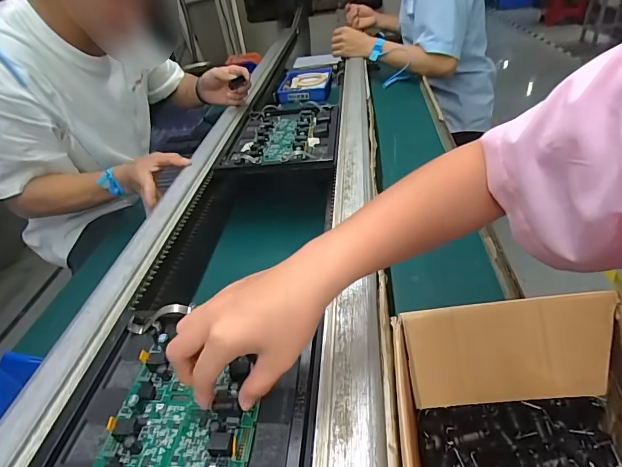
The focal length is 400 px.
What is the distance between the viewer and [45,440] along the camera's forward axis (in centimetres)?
31.8

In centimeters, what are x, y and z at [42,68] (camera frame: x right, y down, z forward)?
(-43.8, -26.9, 65.5)

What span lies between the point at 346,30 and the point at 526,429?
95.8 centimetres

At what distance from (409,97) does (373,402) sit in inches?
35.01

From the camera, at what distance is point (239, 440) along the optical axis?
309mm

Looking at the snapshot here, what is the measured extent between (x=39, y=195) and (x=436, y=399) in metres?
0.720

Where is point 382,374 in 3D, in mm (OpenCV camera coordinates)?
(58, 115, 326)

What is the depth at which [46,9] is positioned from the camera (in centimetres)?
67.2

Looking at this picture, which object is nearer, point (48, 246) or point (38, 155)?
point (38, 155)

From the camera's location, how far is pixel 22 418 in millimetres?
333

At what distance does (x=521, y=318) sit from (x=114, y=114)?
81.9cm

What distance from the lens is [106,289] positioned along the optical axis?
444 mm

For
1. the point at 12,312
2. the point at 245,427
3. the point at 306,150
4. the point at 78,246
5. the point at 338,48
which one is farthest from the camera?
the point at 12,312

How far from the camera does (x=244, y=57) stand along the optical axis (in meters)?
1.384

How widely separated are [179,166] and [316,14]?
1.458 m

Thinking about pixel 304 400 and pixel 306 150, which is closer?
pixel 304 400

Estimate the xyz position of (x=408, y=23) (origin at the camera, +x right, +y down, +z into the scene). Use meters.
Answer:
(0.260, -0.559, 1.051)

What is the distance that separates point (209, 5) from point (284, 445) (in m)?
1.722

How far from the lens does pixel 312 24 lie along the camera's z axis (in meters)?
1.820

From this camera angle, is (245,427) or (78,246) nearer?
(245,427)

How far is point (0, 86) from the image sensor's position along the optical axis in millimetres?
608

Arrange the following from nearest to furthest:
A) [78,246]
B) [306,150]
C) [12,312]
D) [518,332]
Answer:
[518,332] < [306,150] < [78,246] < [12,312]

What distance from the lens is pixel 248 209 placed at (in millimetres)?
710
